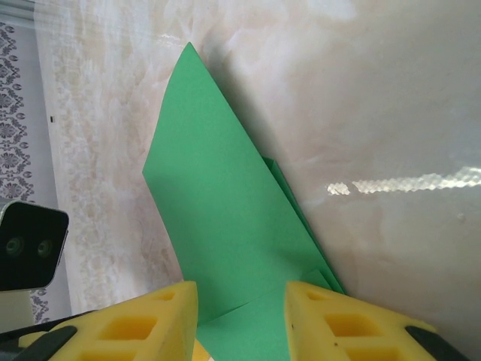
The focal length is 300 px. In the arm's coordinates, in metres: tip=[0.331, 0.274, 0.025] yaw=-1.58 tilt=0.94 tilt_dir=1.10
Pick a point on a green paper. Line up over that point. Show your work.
Green paper: pixel (241, 240)
Going straight down, the gripper lands at: (277, 282)
Gap right in the picture ≈ -0.017 m
Gap up in the picture ≈ 0.012 m
Picture right, in the arm's axes = (cos(yaw), sin(yaw)) = (cos(-1.58), sin(-1.58)) = (-0.009, -1.000)
Picture up, in the arm's axes = (-sin(yaw), cos(yaw)) = (1.000, -0.009)
Move = gap right × picture right + gap up × picture up = -0.017 × (-0.009, -1.000) + 0.012 × (1.000, -0.009) = (0.012, 0.017) m
Target = tip + move = (0.331, 0.274) + (0.012, 0.017) = (0.343, 0.291) m
Length of the move = √(0.012² + 0.017²) = 0.021 m
Already lined up (within 0.02 m)? 0.021 ≥ 0.02, so no
